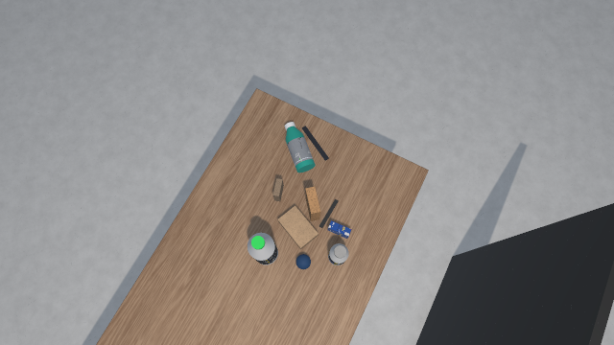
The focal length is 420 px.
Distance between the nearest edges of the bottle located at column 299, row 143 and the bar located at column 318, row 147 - 1.9 cm
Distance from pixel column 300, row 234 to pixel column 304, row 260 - 7.0 cm
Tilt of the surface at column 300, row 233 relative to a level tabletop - 0°
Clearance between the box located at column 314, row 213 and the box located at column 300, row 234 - 0.8 cm
